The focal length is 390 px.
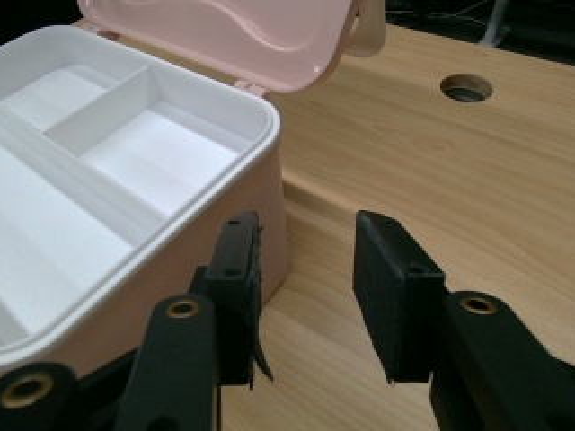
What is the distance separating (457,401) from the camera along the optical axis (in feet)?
0.217

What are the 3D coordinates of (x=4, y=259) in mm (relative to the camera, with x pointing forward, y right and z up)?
(175, -130, -20)

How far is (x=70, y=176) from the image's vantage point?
19.7cm

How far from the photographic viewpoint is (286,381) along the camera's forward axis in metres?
0.234

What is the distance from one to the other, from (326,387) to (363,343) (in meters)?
0.036

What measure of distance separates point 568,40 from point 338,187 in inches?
70.95

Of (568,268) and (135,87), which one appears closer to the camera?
(135,87)

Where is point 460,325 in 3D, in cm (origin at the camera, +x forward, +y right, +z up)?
(6.5, 2.8, -1.8)

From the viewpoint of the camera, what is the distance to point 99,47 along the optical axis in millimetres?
254

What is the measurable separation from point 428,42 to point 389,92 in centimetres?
11.2

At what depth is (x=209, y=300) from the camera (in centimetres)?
7.1

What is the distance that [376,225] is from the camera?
0.307ft

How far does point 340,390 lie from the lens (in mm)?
229

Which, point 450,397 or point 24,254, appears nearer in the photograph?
point 450,397

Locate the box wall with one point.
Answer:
(193, 261)

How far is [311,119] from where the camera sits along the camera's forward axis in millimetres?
387

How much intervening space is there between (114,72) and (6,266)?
146 millimetres

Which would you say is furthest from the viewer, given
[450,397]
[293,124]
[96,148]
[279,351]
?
[293,124]
